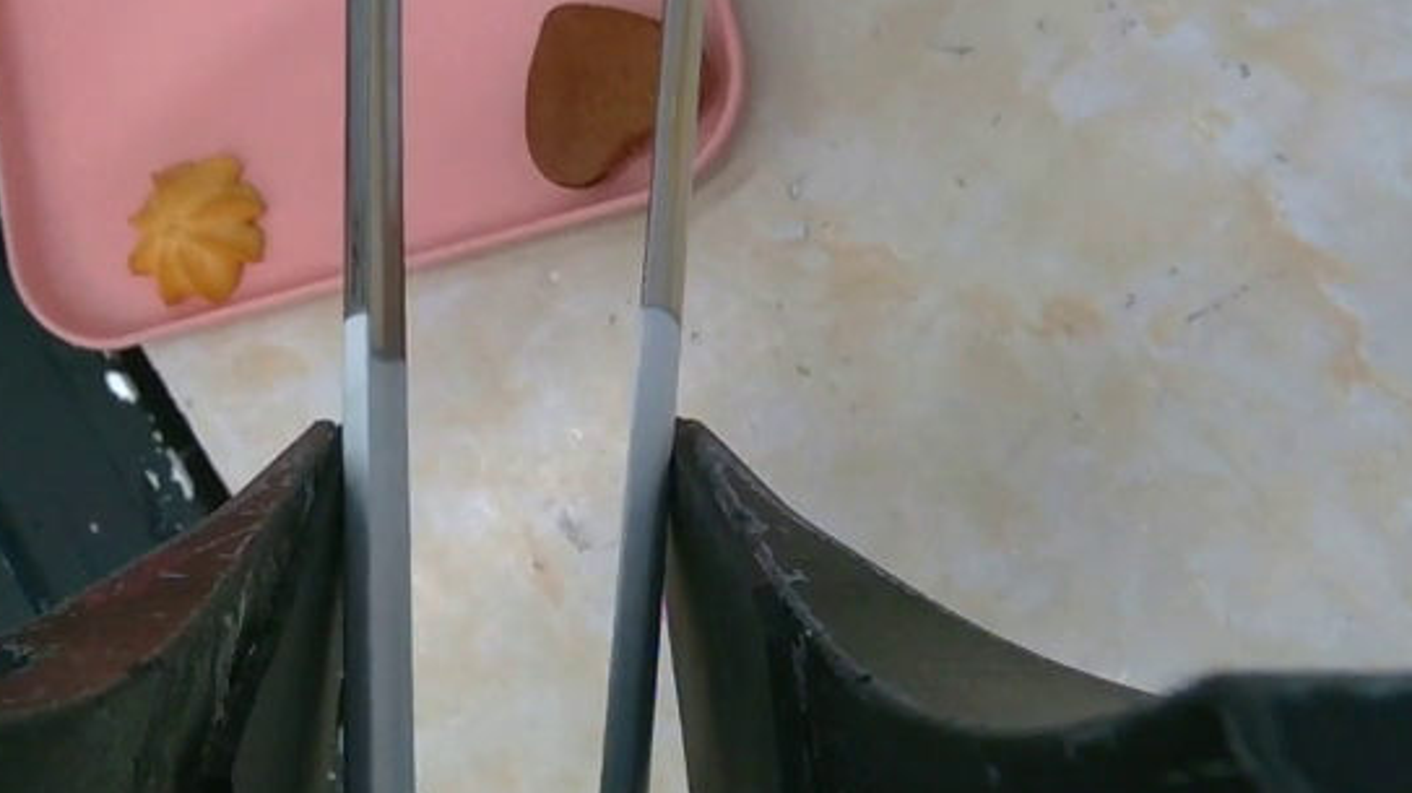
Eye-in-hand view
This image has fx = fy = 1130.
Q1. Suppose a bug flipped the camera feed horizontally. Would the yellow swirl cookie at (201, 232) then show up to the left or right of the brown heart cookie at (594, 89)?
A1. right

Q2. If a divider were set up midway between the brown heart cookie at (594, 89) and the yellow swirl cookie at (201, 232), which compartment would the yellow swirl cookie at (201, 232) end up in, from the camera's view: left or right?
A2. left

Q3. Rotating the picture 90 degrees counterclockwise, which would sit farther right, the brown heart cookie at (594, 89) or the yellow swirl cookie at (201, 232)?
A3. the yellow swirl cookie

